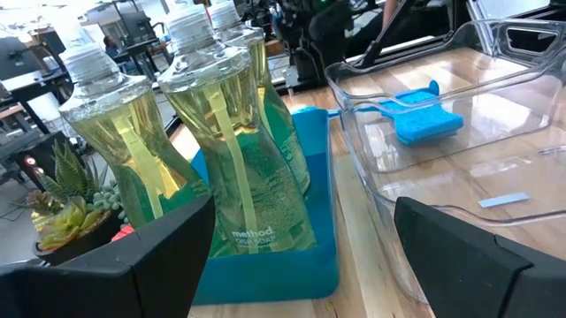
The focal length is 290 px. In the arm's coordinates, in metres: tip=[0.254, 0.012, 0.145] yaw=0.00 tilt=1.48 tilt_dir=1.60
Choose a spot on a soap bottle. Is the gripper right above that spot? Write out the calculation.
Soap bottle: pixel (207, 82)
Spot straight below the gripper: below the image
Error right in the image ≈ -0.044 m
Error up in the image ≈ 0.079 m
Image right, in the arm's axes = (cos(yaw), sin(yaw)) = (cos(0.00), sin(0.00)) = (1.000, 0.000)
Image up, in the arm's axes = (-sin(yaw), cos(yaw)) = (0.000, 1.000)
Move = error right × image right + error up × image up = -0.044 × (1.000, 0.000) + 0.079 × (0.000, 1.000) = (-0.044, 0.079) m
New position = tip + move = (0.254, 0.012) + (-0.044, 0.079) = (0.210, 0.091) m
Distance to move = √((-0.044)² + 0.079²) = 0.090 m
Lined up (within 0.02 m)? 0.090 ≥ 0.02, so no
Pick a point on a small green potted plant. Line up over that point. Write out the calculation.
Small green potted plant: pixel (77, 207)
Spot straight below the gripper: below the image
Error right in the image ≈ -0.284 m
Error up in the image ≈ 0.187 m
Image right, in the arm's axes = (cos(yaw), sin(yaw)) = (cos(0.00), sin(0.00)) = (1.000, 0.000)
Image up, in the arm's axes = (-sin(yaw), cos(yaw)) = (0.000, 1.000)
Move = error right × image right + error up × image up = -0.284 × (1.000, 0.000) + 0.187 × (0.000, 1.000) = (-0.284, 0.187) m
New position = tip + move = (0.254, 0.012) + (-0.284, 0.187) = (-0.030, 0.199) m
Distance to move = √((-0.284)² + 0.187²) = 0.340 m
Lined up to begin with (within 0.02 m)? 0.340 ≥ 0.02, so no
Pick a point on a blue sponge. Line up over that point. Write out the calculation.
Blue sponge: pixel (425, 124)
Spot straight below the gripper: below the image
Error right in the image ≈ 0.154 m
Error up in the image ≈ 0.276 m
Image right, in the arm's axes = (cos(yaw), sin(yaw)) = (cos(0.00), sin(0.00)) = (1.000, 0.000)
Image up, in the arm's axes = (-sin(yaw), cos(yaw)) = (0.000, 1.000)
Move = error right × image right + error up × image up = 0.154 × (1.000, 0.000) + 0.276 × (0.000, 1.000) = (0.154, 0.276) m
New position = tip + move = (0.254, 0.012) + (0.154, 0.276) = (0.408, 0.288) m
Distance to move = √(0.154² + 0.276²) = 0.316 m
Lined up to begin with (within 0.02 m)? 0.316 ≥ 0.02, so no
